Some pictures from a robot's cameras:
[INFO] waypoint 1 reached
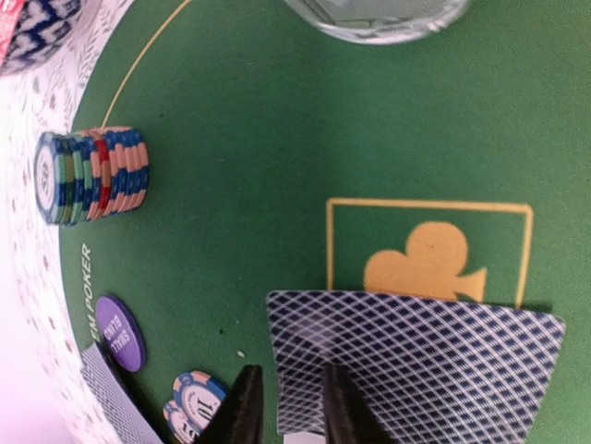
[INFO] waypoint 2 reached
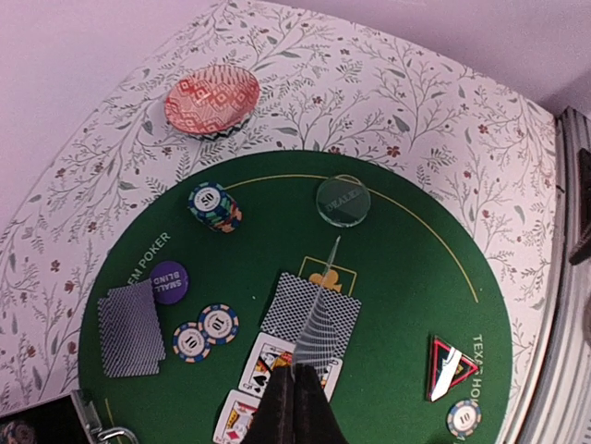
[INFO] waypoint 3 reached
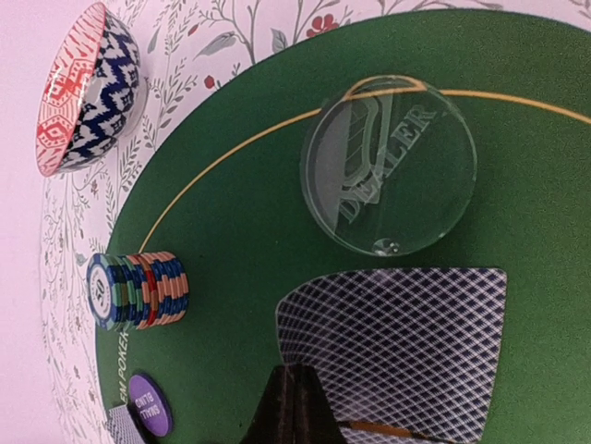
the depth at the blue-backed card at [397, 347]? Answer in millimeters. 96 millimeters
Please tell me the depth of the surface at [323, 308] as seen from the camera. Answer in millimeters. 111 millimeters
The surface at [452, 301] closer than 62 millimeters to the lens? no
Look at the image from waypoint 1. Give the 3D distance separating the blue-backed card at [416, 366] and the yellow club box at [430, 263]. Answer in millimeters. 32 millimeters
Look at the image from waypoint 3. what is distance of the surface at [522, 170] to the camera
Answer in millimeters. 80 millimeters
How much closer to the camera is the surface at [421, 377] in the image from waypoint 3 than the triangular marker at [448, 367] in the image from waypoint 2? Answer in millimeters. 178 millimeters
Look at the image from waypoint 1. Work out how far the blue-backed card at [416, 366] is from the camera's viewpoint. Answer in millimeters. 80 millimeters
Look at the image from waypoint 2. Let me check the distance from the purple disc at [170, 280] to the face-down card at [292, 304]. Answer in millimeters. 129 millimeters
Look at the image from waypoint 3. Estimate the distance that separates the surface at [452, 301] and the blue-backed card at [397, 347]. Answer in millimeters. 24 millimeters
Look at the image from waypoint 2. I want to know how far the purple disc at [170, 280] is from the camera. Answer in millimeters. 308 millimeters
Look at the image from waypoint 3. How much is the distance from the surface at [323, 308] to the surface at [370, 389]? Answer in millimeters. 35 millimeters
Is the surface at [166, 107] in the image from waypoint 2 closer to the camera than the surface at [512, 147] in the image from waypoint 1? no
